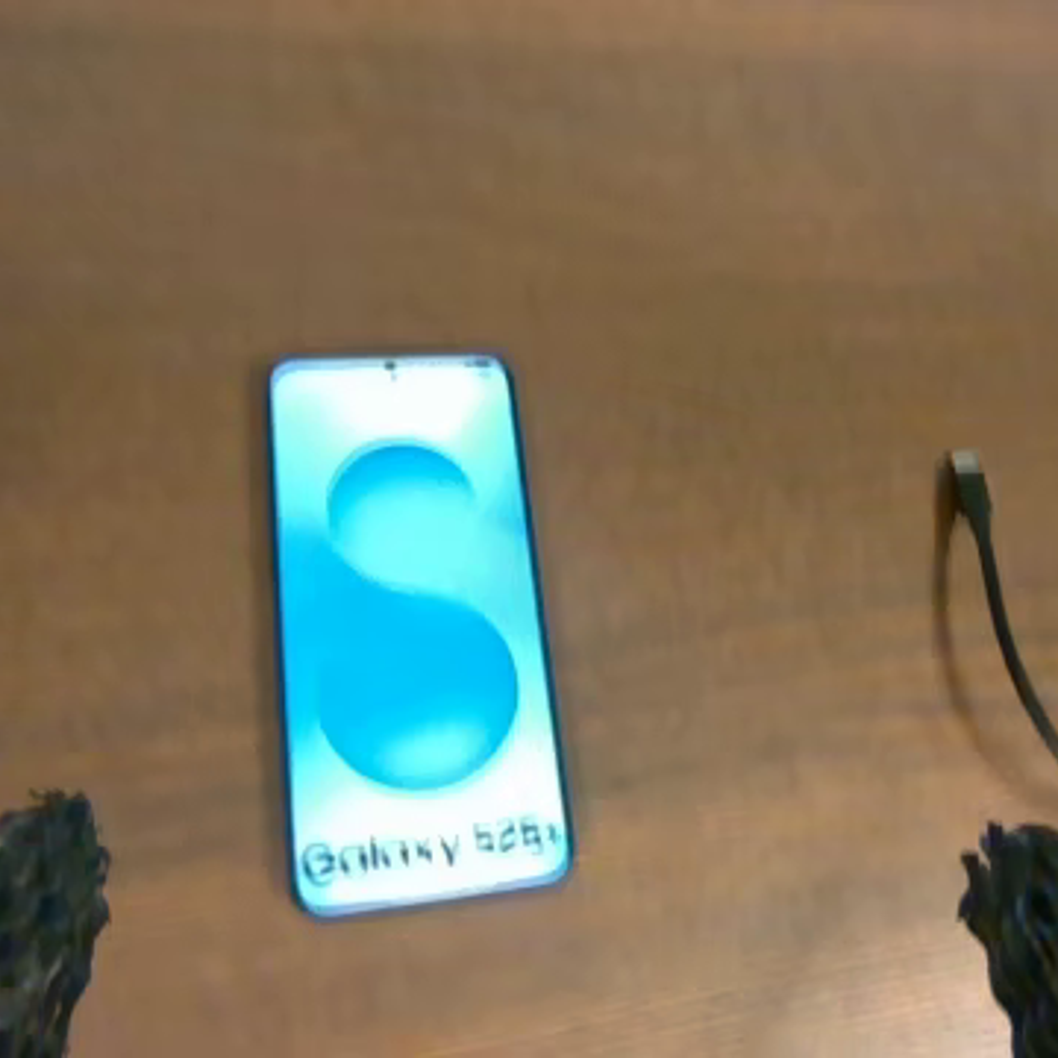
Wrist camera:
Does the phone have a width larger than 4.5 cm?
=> Yes.
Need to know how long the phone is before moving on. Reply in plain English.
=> The true length of the phone, not its pixel size, is 16.0 cm.
